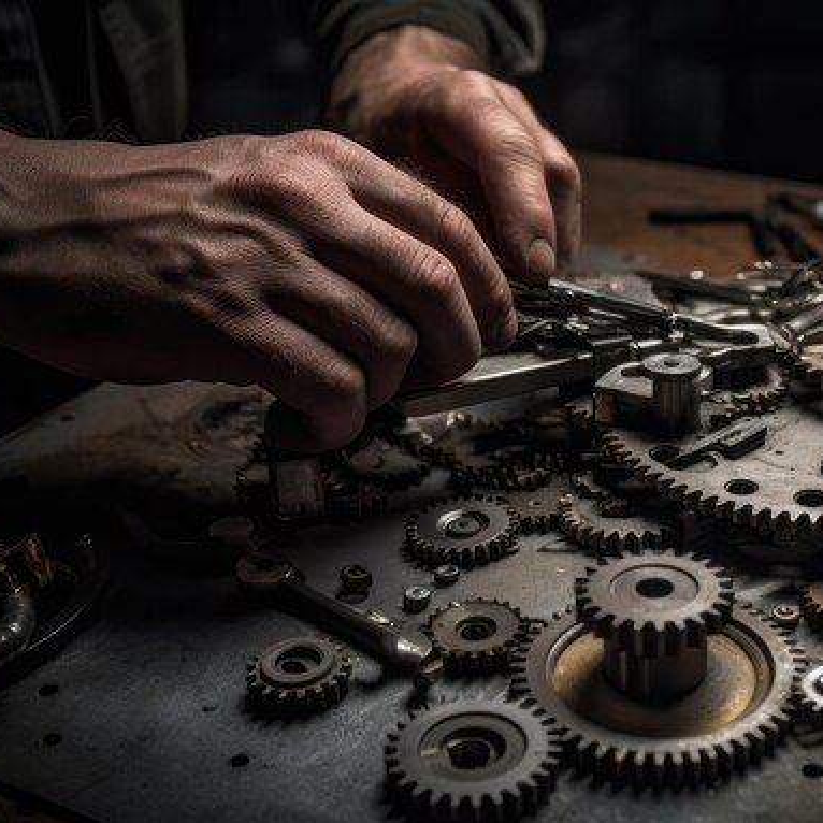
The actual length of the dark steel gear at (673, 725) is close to 8.8 centimeters.
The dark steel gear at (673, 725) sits 60.9 centimeters from the camera.
